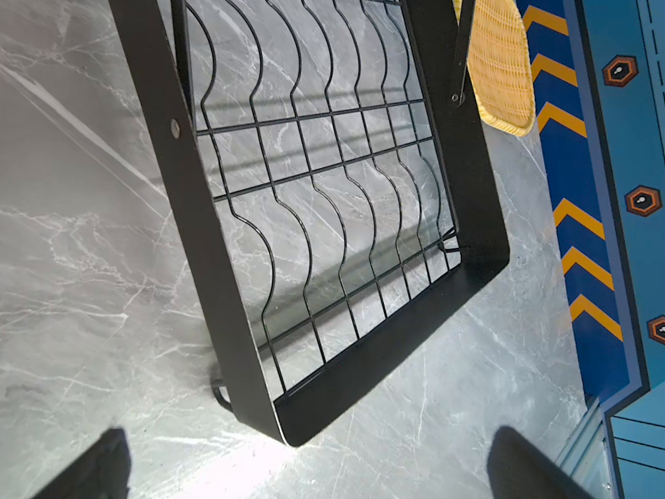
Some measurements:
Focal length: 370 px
Q: Project the fingertip-to-dish rack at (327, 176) vector onto the approach axis: how long is it in millimetres?
A: 230 mm
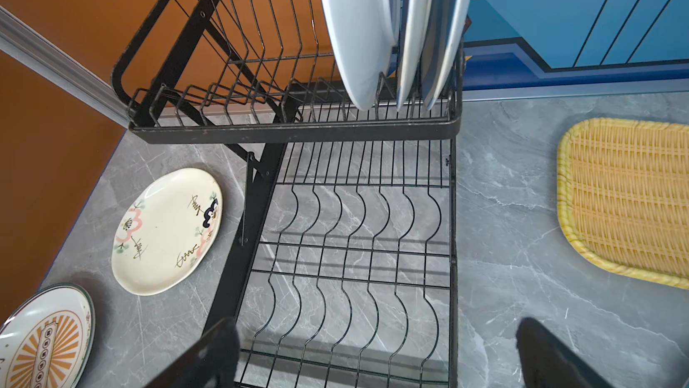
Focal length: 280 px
Q: Project the fingertip-to-black dish rack at (338, 285) vector onto the approach axis: how long is it in millimetres?
A: 223 mm
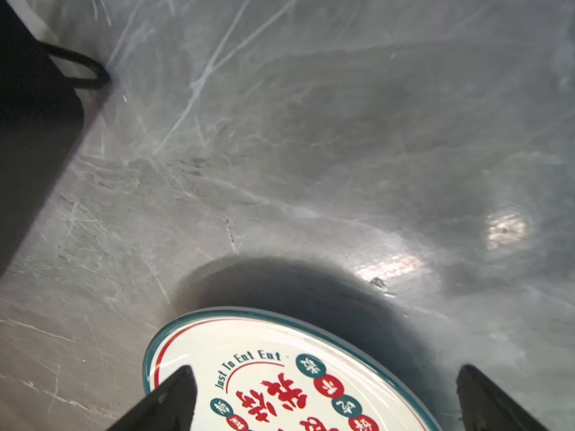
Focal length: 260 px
Q: Project the fingertip-to-white printed plate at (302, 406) vector onto the approach axis: how long is it in millimetres?
A: 44 mm
